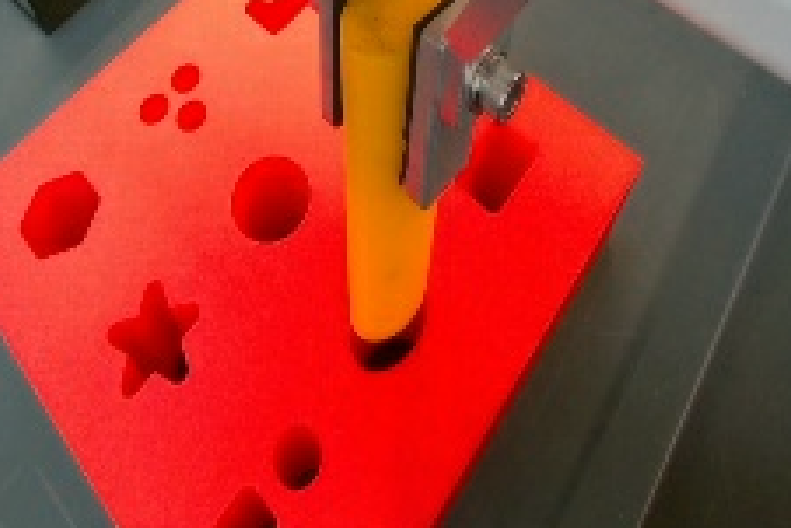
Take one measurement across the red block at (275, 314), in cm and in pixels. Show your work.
Real size ≈ 23.0 cm
Opposite edges: (22, 147), (481, 450)
Apparent size = √((481 - 22)² + (450 - 147)²) = 550 px
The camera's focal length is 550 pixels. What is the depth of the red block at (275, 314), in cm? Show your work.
Depth = focal length · real size / apparent size = 550 · 23.0 / 550 = 23.0 cm
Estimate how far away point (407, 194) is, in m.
0.144
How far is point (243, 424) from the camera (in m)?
0.201
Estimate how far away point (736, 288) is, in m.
0.268
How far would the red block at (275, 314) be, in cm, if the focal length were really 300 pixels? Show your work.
Depth = focal length · real size / apparent size = 300 · 23.0 / 550 = 12.5 cm
